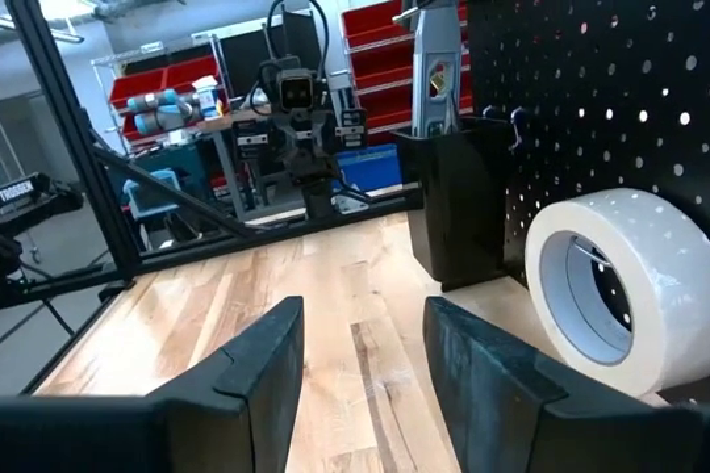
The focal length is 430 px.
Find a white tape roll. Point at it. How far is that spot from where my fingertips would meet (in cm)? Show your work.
Where the fingertips would meet: at (367, 311), depth ≈ 10.9 cm
White tape roll: at (622, 222), depth ≈ 21.1 cm
Forward = object depth − fingertip depth = 21.1 − 10.9 = 10.2 cm
Right of the fingertips ≈ 13.8 cm
Down from the fingertips ≈ -2.7 cm
Distance = √(forward² + right² + down²) = √(10.2² + 13.8² + (-2.7)²) = 17.4 cm
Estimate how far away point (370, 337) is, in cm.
42.6
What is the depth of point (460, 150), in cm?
34.9
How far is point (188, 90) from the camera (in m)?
3.05
